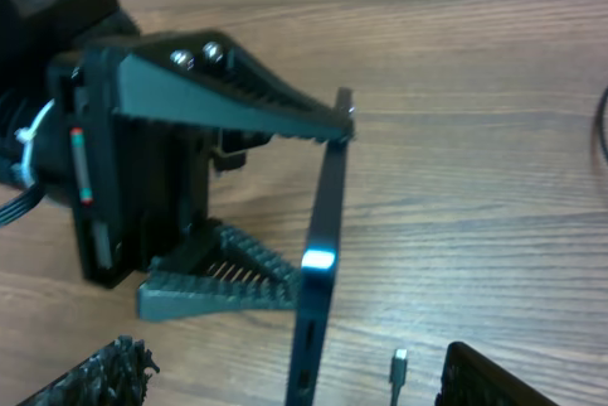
Q: What is the lateral distance, with direction, from the gripper tips to the phone at x=320, y=276?
A: right: 0.005 metres
Q: In the tool frame, what's the up/down move from the current aim to the phone at x=320, y=276?
A: up: 0.022 metres
Q: distance camera the phone at x=320, y=276
A: 0.087 metres
